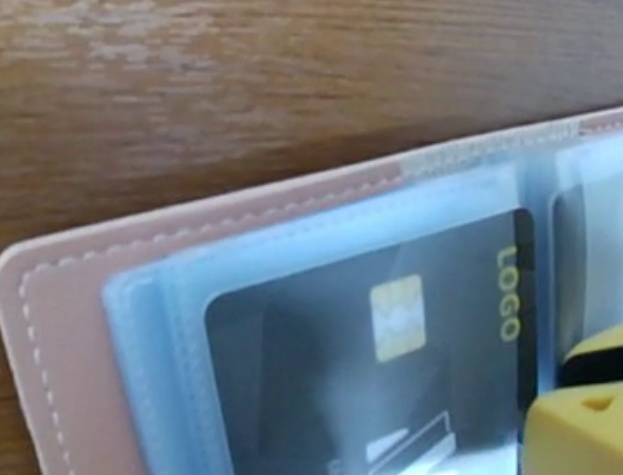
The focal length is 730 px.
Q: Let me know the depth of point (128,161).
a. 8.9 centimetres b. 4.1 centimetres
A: a. 8.9 centimetres
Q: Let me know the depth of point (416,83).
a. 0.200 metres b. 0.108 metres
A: b. 0.108 metres
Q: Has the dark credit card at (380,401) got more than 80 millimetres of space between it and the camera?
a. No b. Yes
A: b. Yes
